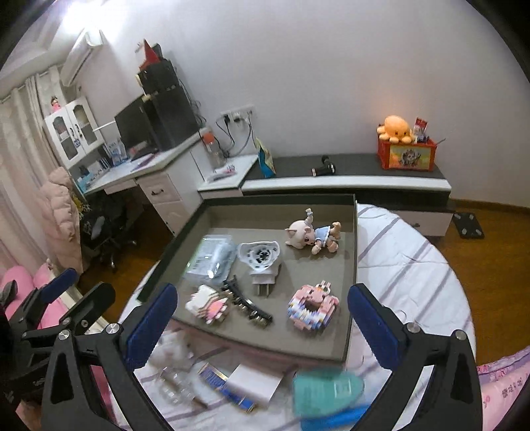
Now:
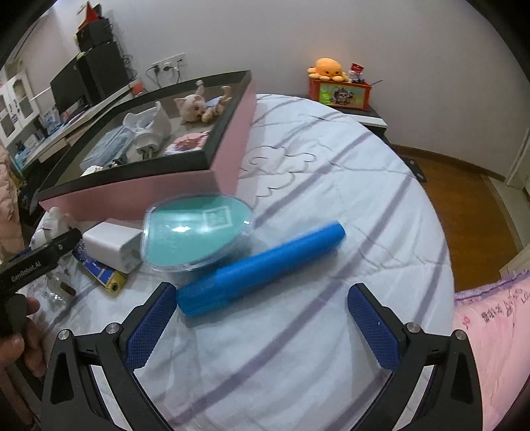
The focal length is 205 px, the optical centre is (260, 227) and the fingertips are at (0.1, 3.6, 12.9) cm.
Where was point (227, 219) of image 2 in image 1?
[349, 389]
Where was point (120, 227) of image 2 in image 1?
[259, 375]
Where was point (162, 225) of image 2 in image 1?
[305, 389]
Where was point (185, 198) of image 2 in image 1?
[319, 368]
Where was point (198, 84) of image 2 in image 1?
[308, 213]
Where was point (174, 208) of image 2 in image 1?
[311, 376]
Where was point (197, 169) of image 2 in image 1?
[333, 360]
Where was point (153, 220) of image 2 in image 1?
[298, 384]
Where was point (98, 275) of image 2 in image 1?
[237, 402]
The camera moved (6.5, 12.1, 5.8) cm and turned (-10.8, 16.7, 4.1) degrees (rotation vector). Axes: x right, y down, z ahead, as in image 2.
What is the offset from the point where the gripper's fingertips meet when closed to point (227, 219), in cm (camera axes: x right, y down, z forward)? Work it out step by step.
In image 1: (349, 389)
Lens distortion: too large to triangulate
Depth by eye: about 11.5 cm
Right of the camera = (x - centre x) * depth / focal length = (227 - 260) * 11.5 / 205 = -1.9 cm
Down from the camera = (y - centre y) * depth / focal length = (219 - 227) * 11.5 / 205 = -0.4 cm
From the fingertips = (right, down, depth) - fingertips = (-1.9, -0.4, 11.5) - (0.1, 3.6, 12.9) = (-2.0, -4.0, -1.4) cm
Would closing now pinch that exact spot? no
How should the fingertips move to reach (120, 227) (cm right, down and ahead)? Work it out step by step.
In image 1: (259, 375)
Lens distortion: too large to triangulate
Depth by eye: about 13.3 cm
Right of the camera: about -11.0 cm
Down from the camera: about 0.0 cm
From the fingertips = (right, down, depth) - fingertips = (-11.0, 0.0, 13.3) - (0.1, 3.6, 12.9) = (-11.1, -3.6, 0.4) cm
Would closing now pinch that exact spot? no
